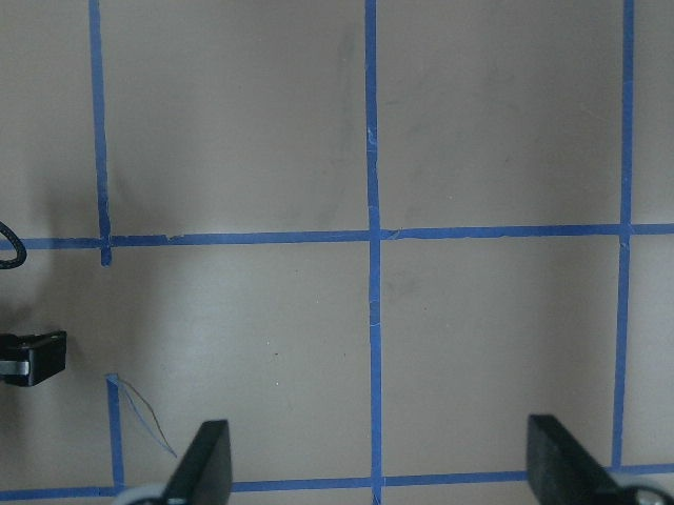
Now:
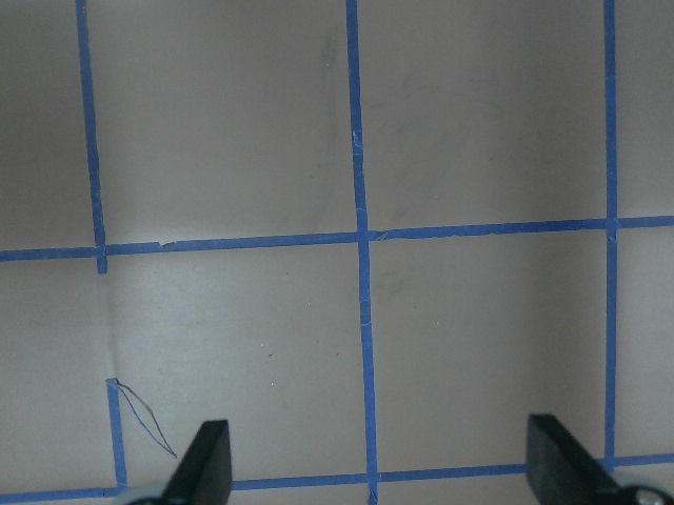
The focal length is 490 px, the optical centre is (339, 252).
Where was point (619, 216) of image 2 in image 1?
[633, 222]
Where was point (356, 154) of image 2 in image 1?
[370, 151]
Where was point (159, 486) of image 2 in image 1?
[158, 486]
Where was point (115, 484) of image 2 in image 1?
[112, 483]
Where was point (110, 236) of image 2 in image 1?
[115, 227]
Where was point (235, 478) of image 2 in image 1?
[235, 479]
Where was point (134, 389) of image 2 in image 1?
[135, 386]
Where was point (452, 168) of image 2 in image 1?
[466, 169]
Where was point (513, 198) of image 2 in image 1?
[527, 200]
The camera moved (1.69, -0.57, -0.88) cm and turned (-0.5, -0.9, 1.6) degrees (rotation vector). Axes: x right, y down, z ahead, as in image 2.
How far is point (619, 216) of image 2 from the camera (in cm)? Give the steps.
In image 1: (633, 222)
Lens distortion: small
Corrected for the turn = (633, 222) rotated by (0.5, 0.9, -1.6) degrees = (643, 209)
Disparity in x = 643 - 619 = 24 px
Pixels from centre = 643 - 339 = 304 px
Depth = (focal length · move right - pixels from centre · move ahead) / disparity = (490 · 1.69 - 304 · (-0.88)) / 24 = (828.1 - (-267.52)) / 24 = 1095.62 / 24 = 45.7 cm
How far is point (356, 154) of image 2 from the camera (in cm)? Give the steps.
In image 1: (370, 151)
Lens distortion: small
Corrected for the turn = (370, 151) rotated by (0.5, 0.9, -1.6) degrees = (375, 145)
Disparity in x = 375 - 356 = 19 px
Pixels from centre = 375 - 339 = 36 px
Depth = (focal length · move right - pixels from centre · move ahead) / disparity = (490 · 1.69 - 36 · (-0.88)) / 19 = (828.1 - (-31.68)) / 19 = 859.78 / 19 = 45.3 cm
